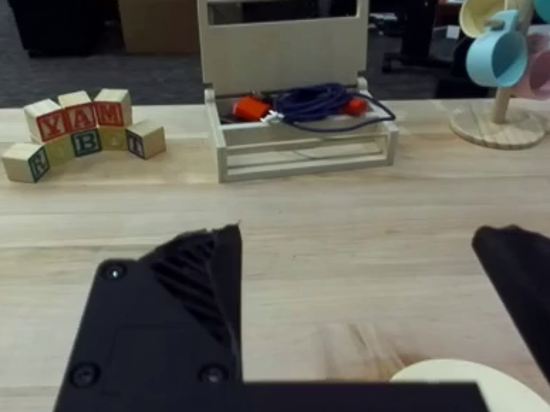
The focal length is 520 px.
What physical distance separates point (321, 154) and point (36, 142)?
298mm

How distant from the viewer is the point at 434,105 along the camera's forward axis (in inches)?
26.07

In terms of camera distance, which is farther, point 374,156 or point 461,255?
point 374,156

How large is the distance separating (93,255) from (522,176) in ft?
1.381

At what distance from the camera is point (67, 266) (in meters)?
0.420

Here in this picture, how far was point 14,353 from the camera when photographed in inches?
13.79

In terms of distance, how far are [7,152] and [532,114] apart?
586mm

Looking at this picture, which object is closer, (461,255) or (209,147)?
(461,255)

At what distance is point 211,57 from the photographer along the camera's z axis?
55.6 cm

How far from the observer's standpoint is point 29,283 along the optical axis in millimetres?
403

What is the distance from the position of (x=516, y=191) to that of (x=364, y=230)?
167mm

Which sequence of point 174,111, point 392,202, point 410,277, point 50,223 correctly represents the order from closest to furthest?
point 410,277 → point 50,223 → point 392,202 → point 174,111

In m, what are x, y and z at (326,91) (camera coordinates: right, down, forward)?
(0.055, -0.125, 0.570)

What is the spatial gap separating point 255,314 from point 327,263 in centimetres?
8.1

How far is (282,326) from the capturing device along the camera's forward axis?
37.6 cm

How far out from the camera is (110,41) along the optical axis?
2.798 m

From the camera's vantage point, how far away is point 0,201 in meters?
0.490

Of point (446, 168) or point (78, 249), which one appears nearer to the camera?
point (78, 249)

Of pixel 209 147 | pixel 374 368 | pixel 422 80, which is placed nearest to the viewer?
pixel 374 368

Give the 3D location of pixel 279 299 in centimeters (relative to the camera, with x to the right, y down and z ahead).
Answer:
(0.3, 7.1, 39.7)

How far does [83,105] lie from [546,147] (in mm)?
500

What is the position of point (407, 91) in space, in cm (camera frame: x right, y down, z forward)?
(54.6, -47.6, 218.5)

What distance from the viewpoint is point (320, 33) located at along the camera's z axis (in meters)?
0.565
